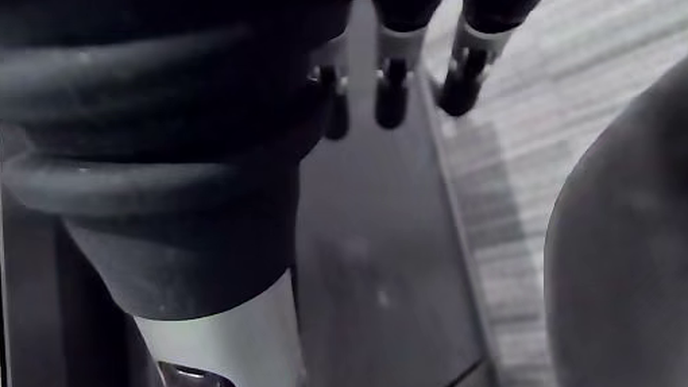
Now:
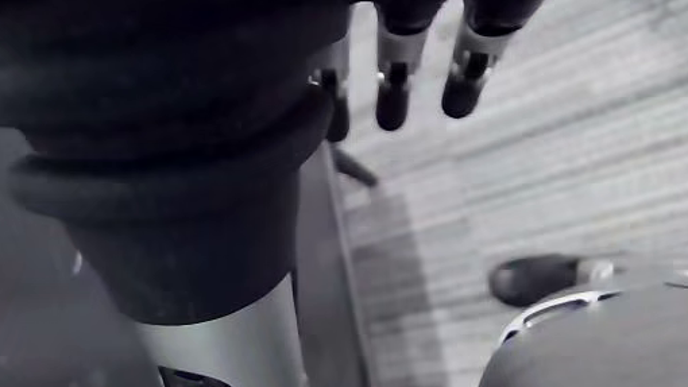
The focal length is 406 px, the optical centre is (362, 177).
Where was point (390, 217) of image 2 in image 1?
[480, 147]
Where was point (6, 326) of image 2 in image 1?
hidden
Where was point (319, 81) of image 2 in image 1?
on the gripper
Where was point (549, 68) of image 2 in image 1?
out of view
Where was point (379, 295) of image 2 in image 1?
[471, 225]
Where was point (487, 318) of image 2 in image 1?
hidden
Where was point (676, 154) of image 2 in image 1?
out of view
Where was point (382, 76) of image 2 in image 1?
on the gripper
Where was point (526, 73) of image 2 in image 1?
out of view
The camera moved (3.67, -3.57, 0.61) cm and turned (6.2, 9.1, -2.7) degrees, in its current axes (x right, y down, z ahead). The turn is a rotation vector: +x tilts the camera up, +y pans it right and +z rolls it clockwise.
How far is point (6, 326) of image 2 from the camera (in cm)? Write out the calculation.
Match in image 1: hidden, so can't triangulate
Depth ≈ 16.9 cm
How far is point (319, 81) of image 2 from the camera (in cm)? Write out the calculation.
Match in image 1: it moves with the camera, so can't triangulate
Depth ≈ 11.6 cm
